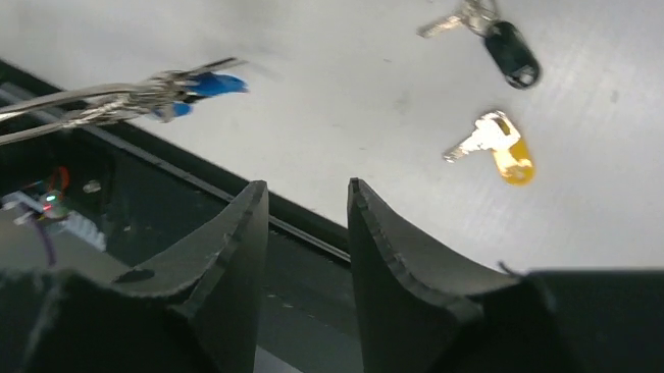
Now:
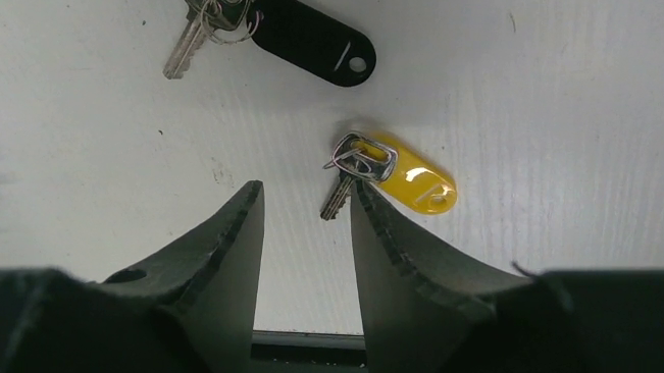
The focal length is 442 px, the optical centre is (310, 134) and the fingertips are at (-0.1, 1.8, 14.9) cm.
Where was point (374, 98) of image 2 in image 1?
[521, 100]
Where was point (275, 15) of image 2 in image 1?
[504, 36]
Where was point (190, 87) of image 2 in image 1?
[426, 45]
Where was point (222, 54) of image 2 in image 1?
[460, 38]
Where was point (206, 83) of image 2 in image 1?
[437, 46]
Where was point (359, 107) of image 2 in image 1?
[510, 101]
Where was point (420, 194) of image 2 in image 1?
[512, 168]
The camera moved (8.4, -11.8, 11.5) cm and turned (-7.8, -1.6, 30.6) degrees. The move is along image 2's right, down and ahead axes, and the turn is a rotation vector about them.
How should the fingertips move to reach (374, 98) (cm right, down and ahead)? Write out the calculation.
Match in image 1: (521, 100)
Lens distortion: small
Without the rotation = (521, 100) rotated by (7.8, 1.6, -30.6) degrees = (478, -72)
Disparity in y = -72 - 98 = -170 px
Pixels from centre = -72 - 134 = -206 px
Depth = (focal length · move down - pixels from centre · move ahead) / disparity = (442 · (-11.8) - (-206) · 11.5) / (-170) = (-5215.6 - (-2369)) / (-170) = -2846.6 / (-170) = 16.7 cm
Right of the camera = (x - centre x) · depth / focal length = (374 - 310) · 16.7 / 442 = 2.4 cm
Down from the camera = (y - centre y) · depth / focal length = (98 - 134) · 16.7 / 442 = -1.4 cm
From the fingertips = (right, down, depth) - fingertips = (2.4, -1.4, 16.7) - (-0.1, 1.8, 14.9) = (2.5, -3.2, 1.8) cm
Between the fingers? no
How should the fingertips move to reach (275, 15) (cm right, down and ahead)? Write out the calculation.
Match in image 1: (504, 36)
Lens distortion: small
Without the rotation = (504, 36) rotated by (7.8, 1.6, -30.6) degrees = (431, -124)
Disparity in x = 431 - 275 = 156 px
Pixels from centre = 431 - 310 = 121 px
Depth = (focal length · move right - pixels from centre · move ahead) / disparity = (442 · 8.4 - 121 · 11.5) / 156 = (3712.8 - 1391.5) / 156 = 2321.3 / 156 = 14.9 cm
Right of the camera = (x - centre x) · depth / focal length = (275 - 310) · 14.9 / 442 = -1.2 cm
Down from the camera = (y - centre y) · depth / focal length = (15 - 134) · 14.9 / 442 = -4.0 cm
From the fingertips = (right, down, depth) - fingertips = (-1.2, -4.0, 14.9) - (-0.1, 1.8, 14.9) = (-1.1, -5.8, 0.0) cm
Between the fingers? no
